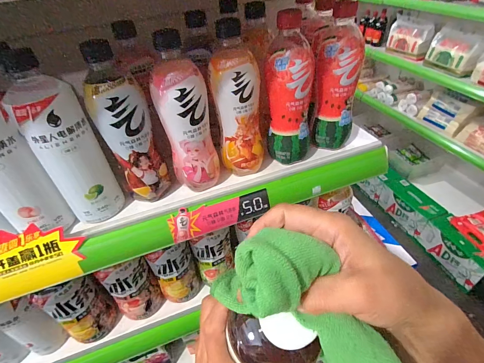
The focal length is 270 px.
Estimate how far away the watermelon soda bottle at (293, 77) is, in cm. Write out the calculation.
Opposite edges: (289, 8), (289, 164)
Physical size ≈ 22.2 cm
Apparent size = 164 - 8 = 156 px
Distance from the camera = focal length * physical size / apparent size = 270 * 22.2 / 156 = 38.4 cm
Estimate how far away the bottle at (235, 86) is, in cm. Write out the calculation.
Opposite edges: (230, 16), (239, 175)
Physical size ≈ 22.3 cm
Apparent size = sqrt((239 - 230)^2 + (175 - 16)^2) = 159 px
Distance from the camera = focal length * physical size / apparent size = 270 * 22.3 / 159 = 37.9 cm
